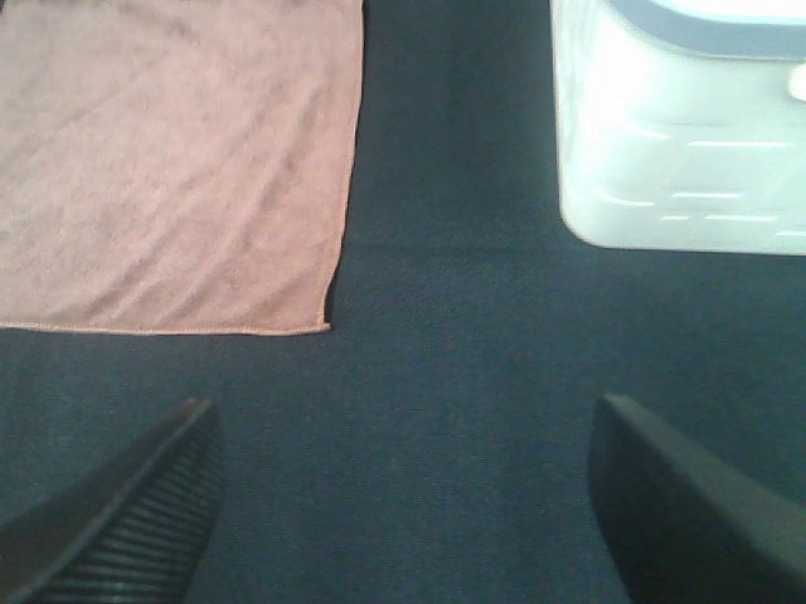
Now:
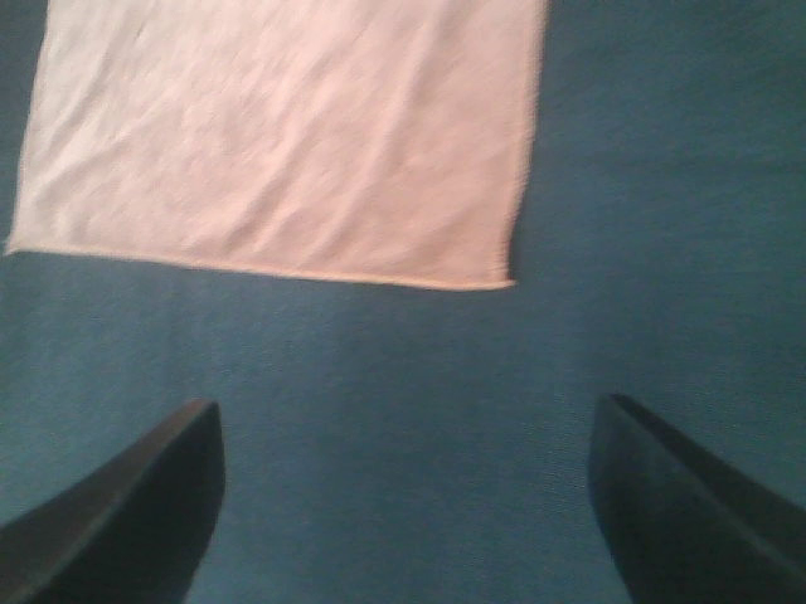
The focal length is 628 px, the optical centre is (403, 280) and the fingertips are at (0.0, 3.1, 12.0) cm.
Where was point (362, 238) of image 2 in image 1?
[212, 301]
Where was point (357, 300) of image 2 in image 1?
[203, 349]
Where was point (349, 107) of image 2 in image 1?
[210, 210]
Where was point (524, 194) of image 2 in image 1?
[337, 269]
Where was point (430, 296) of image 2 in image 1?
[265, 342]
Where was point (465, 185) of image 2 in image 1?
[296, 263]
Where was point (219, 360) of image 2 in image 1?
[64, 410]
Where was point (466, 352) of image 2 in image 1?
[291, 383]
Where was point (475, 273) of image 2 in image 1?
[302, 321]
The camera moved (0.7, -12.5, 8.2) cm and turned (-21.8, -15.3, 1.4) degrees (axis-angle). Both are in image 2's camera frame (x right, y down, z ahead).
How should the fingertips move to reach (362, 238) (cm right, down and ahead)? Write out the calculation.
Match in image 1: (212, 301)
Lens distortion: small
Corrected for the turn = (212, 301) rotated by (21.8, 15.3, -1.4) degrees = (379, 59)
Parallax in y = 59 − 238 = -179 px
Pixels from centre = 59 − 280 = -221 px
Depth = (focal length × move down − pixels from centre × move ahead) / parallax = (628 × (-12.5) − (-221) × 8.2) / (-179) = (-7850 − (-1812.2)) / (-179) = -6037.8 / (-179) = 33.7 cm
Right of the camera = (x − centre x) × depth / focal length = (362 − 403) × 33.7 / 628 = -2.2 cm
Down from the camera = (y − centre y) × depth / focal length = (238 − 280) × 33.7 / 628 = -2.3 cm
Offset = (right, down, depth) − fingertips = (-2.2, -2.3, 33.7) − (0.0, 3.1, 12.0) = (-2.2, -5.4, 21.7) cm
Between the fingers? no
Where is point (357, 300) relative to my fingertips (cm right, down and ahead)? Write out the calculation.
Match in image 1: (203, 349)
Lens distortion: small
Corrected for the turn = (203, 349) rotated by (21.8, 15.3, -1.4) degrees = (374, 109)
Parallax in y = 109 − 300 = -191 px
Pixels from centre = 109 − 280 = -171 px
Depth = (focal length × move down − pixels from centre × move ahead) / parallax = (628 × (-12.5) − (-171) × 8.2) / (-191) = (-7850 − (-1402.2)) / (-191) = -6447.8 / (-191) = 33.8 cm
Right of the camera = (x − centre x) × depth / focal length = (357 − 403) × 33.8 / 628 = -2.5 cm
Down from the camera = (y − centre y) × depth / focal length = (300 − 280) × 33.8 / 628 = 1.1 cm
Offset = (right, down, depth) − fingertips = (-2.5, 1.1, 33.8) − (0.0, 3.1, 12.0) = (-2.5, -2.0, 21.8) cm
Between the fingers? no
